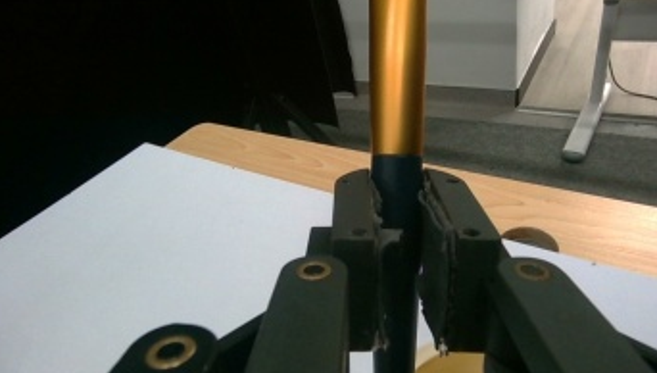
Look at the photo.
> which one closer to camera, the spoon at pixel (396, 74) or pixel (306, 14)? Tell me briefly.
That would be the spoon at pixel (396, 74).
> Let me know the depth of pixel (289, 248). Tell me briefly.
Roughly 0.390m.
> Of pixel (365, 239) and pixel (413, 266), which is a longer way from the camera? Tell me briefly.
That would be pixel (413, 266).
> I want to know how far pixel (266, 160) is from the camera. Tell me briefly.
0.564m or so.
> Give me the range from the camera to pixel (536, 160). Tell me briefly.
About 1.358m.
> Between pixel (636, 304) and the spoon at pixel (396, 74), what's the distance? Tell me briefly.
I'd say 0.276m.
> From where this photo was taken, how far away is pixel (636, 304)? Tell me briefly.
0.262m or so.
